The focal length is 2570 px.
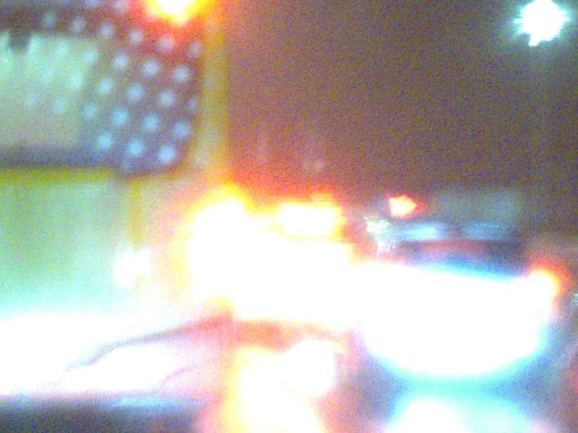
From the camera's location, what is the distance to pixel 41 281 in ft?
49.1

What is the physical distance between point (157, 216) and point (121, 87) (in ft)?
2.56

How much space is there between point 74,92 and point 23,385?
5.68 ft

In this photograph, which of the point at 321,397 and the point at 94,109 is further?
the point at 321,397

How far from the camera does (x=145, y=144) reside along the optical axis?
1503cm

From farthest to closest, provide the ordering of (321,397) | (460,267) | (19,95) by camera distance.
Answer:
(321,397)
(460,267)
(19,95)

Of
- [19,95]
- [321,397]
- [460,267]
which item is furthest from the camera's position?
[321,397]

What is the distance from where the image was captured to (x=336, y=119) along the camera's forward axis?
69.5 m

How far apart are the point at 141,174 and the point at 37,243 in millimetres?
730

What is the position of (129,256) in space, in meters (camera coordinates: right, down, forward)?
(-0.93, 0.23, 15.00)

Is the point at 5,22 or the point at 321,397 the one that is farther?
the point at 321,397

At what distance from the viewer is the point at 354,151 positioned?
6968cm

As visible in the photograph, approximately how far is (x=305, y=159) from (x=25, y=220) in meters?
54.6

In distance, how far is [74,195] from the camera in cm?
1498

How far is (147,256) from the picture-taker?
15.0 m

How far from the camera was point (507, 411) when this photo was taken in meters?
21.4

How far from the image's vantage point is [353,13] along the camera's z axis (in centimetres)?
6939

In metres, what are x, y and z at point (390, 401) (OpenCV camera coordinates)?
(0.86, 1.55, 21.64)

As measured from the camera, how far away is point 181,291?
1504 centimetres

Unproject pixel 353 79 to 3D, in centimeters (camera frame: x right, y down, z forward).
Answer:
(174, -369, 6948)

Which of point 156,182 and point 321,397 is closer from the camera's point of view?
point 156,182

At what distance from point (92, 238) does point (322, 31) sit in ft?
179

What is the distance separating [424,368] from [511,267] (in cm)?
111
